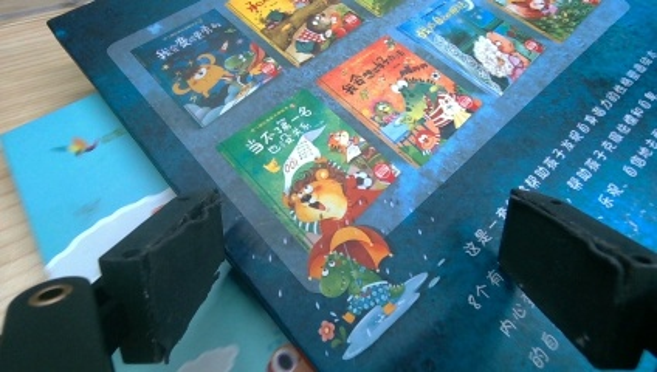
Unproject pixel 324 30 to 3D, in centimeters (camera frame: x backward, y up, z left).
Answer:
(-13.7, 6.4, 0.2)

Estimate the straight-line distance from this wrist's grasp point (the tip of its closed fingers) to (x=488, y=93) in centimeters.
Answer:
6.2

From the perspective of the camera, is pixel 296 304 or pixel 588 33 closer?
pixel 296 304

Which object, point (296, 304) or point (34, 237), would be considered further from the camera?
point (34, 237)

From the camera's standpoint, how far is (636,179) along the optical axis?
10.6 cm

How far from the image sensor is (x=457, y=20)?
14.2 centimetres

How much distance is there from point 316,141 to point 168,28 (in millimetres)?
84

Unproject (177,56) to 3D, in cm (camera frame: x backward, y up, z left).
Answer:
(-12.7, 4.9, 5.7)

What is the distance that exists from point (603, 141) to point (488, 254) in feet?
0.202

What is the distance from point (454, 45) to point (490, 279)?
93 millimetres

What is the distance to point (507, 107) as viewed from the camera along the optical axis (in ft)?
0.384

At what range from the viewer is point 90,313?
50mm

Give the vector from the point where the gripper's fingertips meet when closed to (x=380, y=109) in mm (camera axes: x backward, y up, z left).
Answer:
(-1, 33, -7)

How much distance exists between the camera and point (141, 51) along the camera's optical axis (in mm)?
128

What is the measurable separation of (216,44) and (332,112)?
5.8cm

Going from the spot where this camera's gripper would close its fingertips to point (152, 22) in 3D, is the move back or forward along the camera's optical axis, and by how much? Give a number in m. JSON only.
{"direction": "forward", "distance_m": 0.025}

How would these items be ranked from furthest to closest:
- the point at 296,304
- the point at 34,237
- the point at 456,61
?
the point at 456,61 → the point at 34,237 → the point at 296,304

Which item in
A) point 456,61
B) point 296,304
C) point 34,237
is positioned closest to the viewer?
point 296,304

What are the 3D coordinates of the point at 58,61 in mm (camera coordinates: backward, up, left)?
(-170, 64, 138)

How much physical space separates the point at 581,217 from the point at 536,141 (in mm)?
47

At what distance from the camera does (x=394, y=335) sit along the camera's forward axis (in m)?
0.083

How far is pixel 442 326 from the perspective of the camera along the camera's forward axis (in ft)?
0.277

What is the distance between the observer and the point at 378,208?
9.7cm

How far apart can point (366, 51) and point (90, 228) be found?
0.381 feet

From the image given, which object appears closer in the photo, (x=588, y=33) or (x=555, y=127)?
(x=555, y=127)

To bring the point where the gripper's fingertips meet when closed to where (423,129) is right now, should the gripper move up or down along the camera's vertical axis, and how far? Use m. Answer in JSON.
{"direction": "up", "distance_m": 0.025}

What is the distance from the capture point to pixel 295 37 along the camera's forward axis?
5.25 inches
